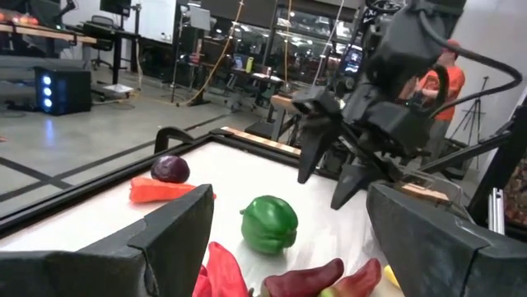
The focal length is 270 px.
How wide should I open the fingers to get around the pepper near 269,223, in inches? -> Roughly 3.3 in.
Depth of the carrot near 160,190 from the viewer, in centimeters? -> Roughly 44.8 cm.
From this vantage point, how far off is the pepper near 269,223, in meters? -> Roughly 0.377 m.
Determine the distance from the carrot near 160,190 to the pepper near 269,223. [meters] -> Roughly 0.198 m.
